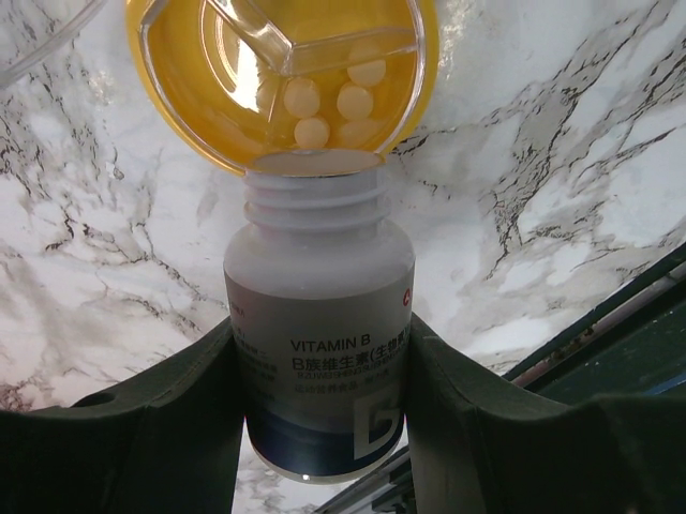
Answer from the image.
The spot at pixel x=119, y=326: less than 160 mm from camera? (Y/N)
N
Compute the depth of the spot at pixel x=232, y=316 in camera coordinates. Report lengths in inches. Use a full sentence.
The spot at pixel x=232, y=316 lies at roughly 4.3 in from the camera.
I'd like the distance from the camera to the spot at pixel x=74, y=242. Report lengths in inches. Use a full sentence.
Seen from the camera, the spot at pixel x=74, y=242 lies at a depth of 6.9 in.
